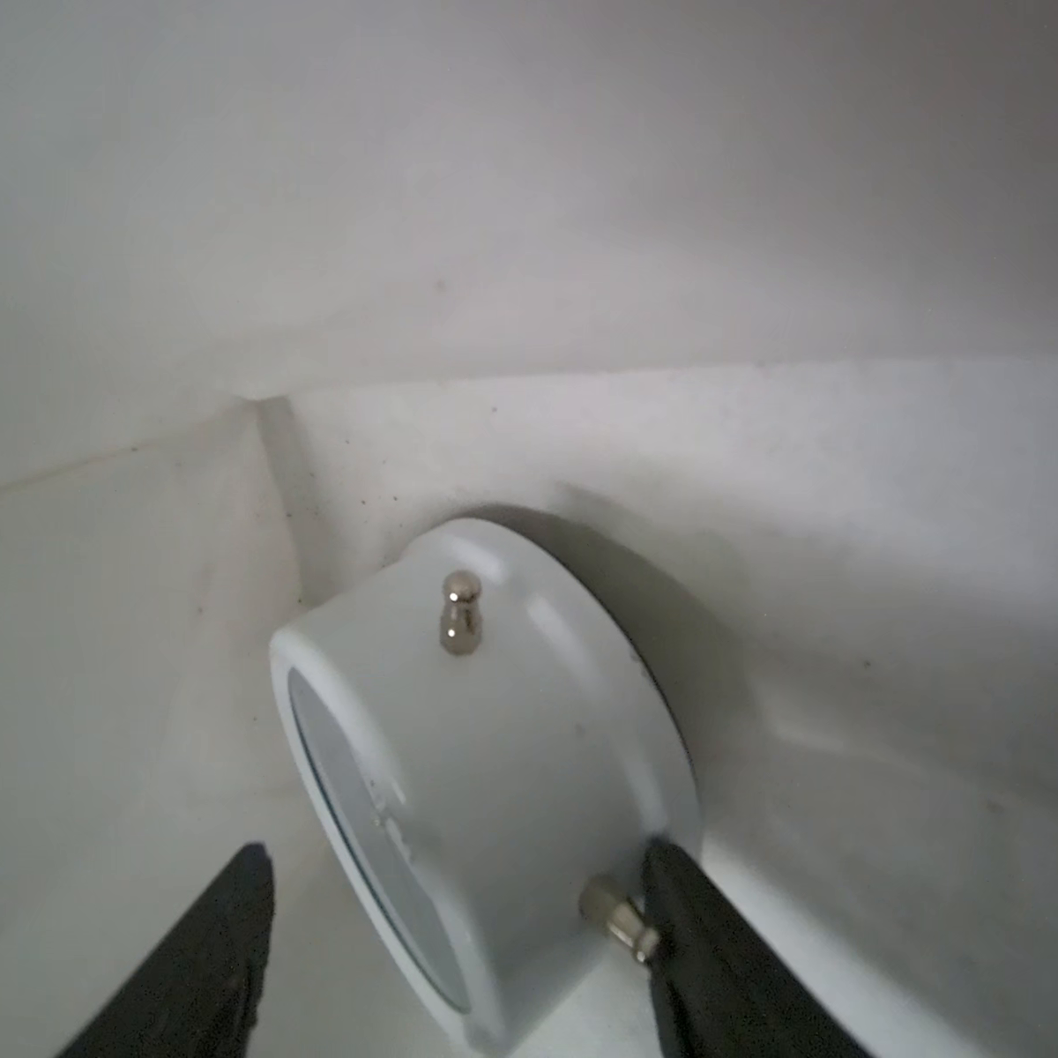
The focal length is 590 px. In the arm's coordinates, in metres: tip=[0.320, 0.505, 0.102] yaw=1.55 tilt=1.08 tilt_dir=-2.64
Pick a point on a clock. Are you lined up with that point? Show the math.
Clock: at (502, 734)
Going straight down, the gripper lands at: (479, 869)
Gap right in the picture ≈ 0.008 m
Gap up in the picture ≈ 0.019 m
Picture right, in the arm's axes = (cos(yaw), sin(yaw)) = (cos(1.55), sin(1.55)) = (0.021, 1.000)
Picture up, in the arm's axes = (-sin(yaw), cos(yaw)) = (-1.000, 0.021)
Move = gap right × picture right + gap up × picture up = 0.008 × (0.021, 1.000) + 0.019 × (-1.000, 0.021) = (-0.019, 0.008) m
Goal = tip + move = (0.320, 0.505) + (-0.019, 0.008) = (0.301, 0.513) m
Distance to move = √((-0.019)² + 0.008²) = 0.021 m
Lined up (within 0.02 m)? 0.021 ≥ 0.02, so no
